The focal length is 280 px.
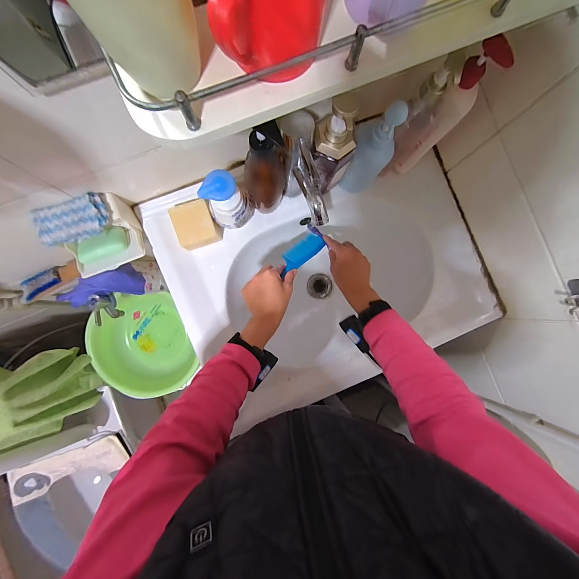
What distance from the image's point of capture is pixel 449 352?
0.781 m

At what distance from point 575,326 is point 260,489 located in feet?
1.792

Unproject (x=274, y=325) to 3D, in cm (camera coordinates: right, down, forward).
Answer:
(-2.3, 6.0, 45.3)

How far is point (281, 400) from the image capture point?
1.746 feet

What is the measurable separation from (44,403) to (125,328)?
27.7 centimetres

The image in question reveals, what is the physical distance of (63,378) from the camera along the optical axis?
0.722 metres

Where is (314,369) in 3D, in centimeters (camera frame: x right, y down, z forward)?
(5.3, 16.5, 55.5)

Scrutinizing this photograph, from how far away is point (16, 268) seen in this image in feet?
2.105

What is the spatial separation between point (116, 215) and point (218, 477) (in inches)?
16.97

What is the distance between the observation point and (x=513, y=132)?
0.428 meters

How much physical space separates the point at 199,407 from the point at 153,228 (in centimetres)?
36.3

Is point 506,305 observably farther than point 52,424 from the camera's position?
No

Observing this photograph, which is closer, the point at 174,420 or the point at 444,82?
the point at 174,420

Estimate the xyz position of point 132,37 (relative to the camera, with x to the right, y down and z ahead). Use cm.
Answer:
(-9.9, -15.9, 18.3)

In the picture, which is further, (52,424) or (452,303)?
(52,424)

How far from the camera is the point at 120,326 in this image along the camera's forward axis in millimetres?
886

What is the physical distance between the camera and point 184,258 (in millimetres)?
549

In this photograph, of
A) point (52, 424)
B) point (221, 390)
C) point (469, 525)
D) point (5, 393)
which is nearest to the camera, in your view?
point (469, 525)

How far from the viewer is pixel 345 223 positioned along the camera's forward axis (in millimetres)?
648

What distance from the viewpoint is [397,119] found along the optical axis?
0.396 m

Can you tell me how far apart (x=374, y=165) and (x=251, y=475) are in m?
0.503

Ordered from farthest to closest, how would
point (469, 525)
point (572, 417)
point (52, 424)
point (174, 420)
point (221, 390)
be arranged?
point (52, 424) → point (572, 417) → point (221, 390) → point (174, 420) → point (469, 525)

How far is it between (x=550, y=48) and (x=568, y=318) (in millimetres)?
388
